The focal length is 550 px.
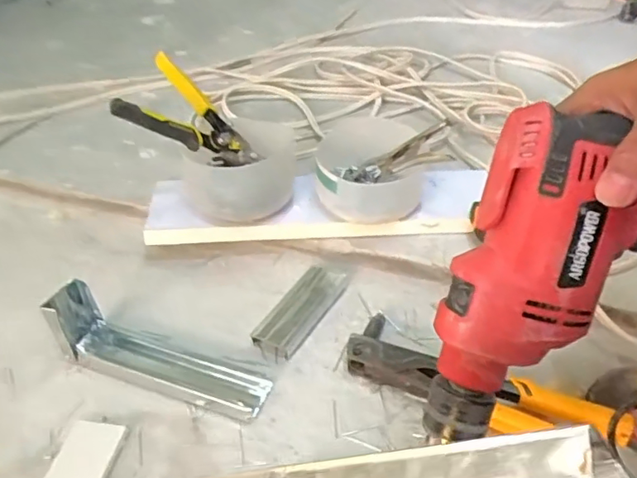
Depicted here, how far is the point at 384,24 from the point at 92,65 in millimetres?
684

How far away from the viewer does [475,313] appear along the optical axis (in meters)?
0.32

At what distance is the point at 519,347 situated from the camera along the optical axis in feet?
1.04

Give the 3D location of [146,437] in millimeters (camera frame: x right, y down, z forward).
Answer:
(-171, 197, 539)

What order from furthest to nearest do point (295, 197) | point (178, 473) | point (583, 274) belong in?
point (295, 197), point (178, 473), point (583, 274)

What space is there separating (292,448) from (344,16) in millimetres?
1201

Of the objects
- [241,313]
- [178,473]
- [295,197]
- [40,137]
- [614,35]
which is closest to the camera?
[178,473]

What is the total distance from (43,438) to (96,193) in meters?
0.37

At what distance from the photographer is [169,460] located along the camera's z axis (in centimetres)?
52.4

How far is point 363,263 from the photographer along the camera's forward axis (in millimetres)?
700

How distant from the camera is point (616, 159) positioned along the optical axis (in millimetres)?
295

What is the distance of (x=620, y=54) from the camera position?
1.31m

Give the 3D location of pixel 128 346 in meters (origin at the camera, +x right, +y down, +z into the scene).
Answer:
(-0.214, 0.121, 0.614)

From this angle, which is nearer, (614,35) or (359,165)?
(359,165)

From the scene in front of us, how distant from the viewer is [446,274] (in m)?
0.70

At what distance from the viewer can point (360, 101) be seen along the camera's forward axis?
1004mm

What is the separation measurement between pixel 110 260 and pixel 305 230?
26.1 centimetres

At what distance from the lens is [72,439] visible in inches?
20.60

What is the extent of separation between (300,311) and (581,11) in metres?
1.18

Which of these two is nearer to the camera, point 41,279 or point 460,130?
point 41,279

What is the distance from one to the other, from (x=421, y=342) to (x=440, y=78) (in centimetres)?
61.4

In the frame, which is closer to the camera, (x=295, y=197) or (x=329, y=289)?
(x=329, y=289)

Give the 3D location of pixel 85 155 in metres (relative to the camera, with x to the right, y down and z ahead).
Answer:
(-0.368, -0.133, 0.861)
